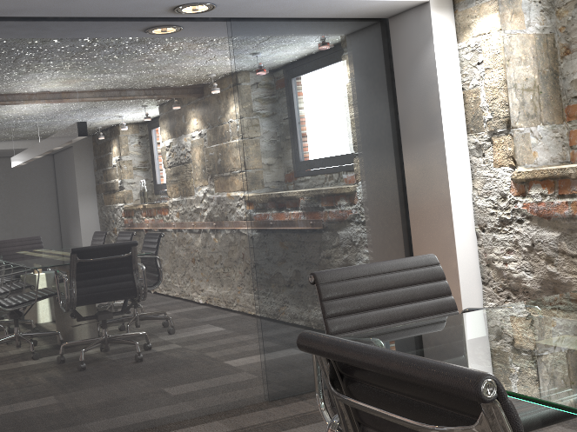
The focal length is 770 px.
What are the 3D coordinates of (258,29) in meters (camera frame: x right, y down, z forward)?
(-0.16, -1.00, 4.06)

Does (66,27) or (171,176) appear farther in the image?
(171,176)

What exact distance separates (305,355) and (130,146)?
4.74 ft

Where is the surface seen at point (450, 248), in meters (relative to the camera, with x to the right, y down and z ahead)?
(0.86, 0.17, 4.21)

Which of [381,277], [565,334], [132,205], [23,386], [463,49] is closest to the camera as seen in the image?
[565,334]

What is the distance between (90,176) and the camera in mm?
3645

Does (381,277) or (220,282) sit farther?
(220,282)

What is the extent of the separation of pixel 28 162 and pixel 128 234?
589mm

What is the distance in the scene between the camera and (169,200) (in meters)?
3.84

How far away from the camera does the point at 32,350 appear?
3.50 meters

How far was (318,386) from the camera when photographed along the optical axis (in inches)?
90.4

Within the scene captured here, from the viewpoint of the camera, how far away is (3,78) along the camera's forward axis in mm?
3451

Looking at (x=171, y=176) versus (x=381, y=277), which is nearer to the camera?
(x=381, y=277)

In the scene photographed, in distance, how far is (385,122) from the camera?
14.6ft

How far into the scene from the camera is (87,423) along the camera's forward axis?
11.9 feet

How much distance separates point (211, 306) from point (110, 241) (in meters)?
0.63

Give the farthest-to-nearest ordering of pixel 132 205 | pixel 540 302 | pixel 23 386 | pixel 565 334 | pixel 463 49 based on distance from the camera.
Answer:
pixel 463 49 > pixel 132 205 > pixel 23 386 > pixel 540 302 > pixel 565 334

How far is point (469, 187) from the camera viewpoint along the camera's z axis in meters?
4.23

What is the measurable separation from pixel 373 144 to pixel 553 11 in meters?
1.16

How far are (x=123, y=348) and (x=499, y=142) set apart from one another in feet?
7.09

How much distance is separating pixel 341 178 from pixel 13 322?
1887mm

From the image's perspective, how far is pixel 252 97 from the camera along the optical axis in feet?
13.2

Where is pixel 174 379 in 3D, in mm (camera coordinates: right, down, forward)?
(-566, 809, 3836)
